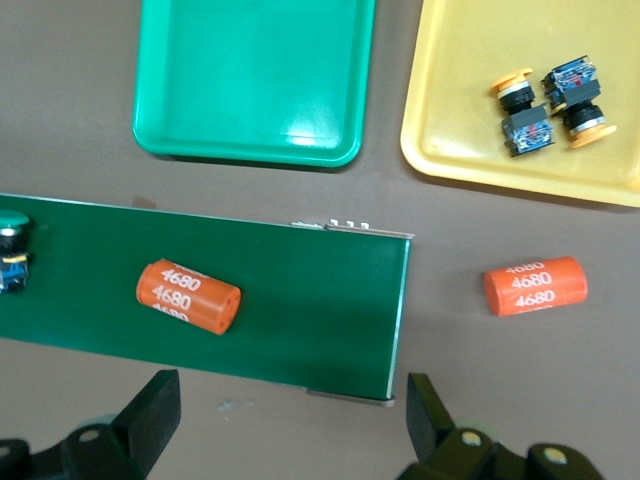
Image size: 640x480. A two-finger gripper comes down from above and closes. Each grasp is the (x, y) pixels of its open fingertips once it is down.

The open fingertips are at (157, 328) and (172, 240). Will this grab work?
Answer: Yes

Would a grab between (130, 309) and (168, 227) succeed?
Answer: No

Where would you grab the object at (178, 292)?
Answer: [[181, 326], [201, 261]]

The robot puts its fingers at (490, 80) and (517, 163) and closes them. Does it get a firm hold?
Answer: Yes

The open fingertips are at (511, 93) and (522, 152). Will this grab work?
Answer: No

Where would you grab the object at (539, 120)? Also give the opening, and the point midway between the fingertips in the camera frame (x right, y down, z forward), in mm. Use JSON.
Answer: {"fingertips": [[495, 78], [526, 160]], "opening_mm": 90, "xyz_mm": [192, -124, 392]}

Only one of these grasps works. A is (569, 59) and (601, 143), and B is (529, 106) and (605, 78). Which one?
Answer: A

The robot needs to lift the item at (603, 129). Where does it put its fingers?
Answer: [[547, 69], [591, 147]]

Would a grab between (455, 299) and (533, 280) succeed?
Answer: No

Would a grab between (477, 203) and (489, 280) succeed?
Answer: No

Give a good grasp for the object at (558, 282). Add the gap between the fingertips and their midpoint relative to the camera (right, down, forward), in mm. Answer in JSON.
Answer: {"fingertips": [[521, 252], [534, 315]], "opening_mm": 65, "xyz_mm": [210, 43, 393]}

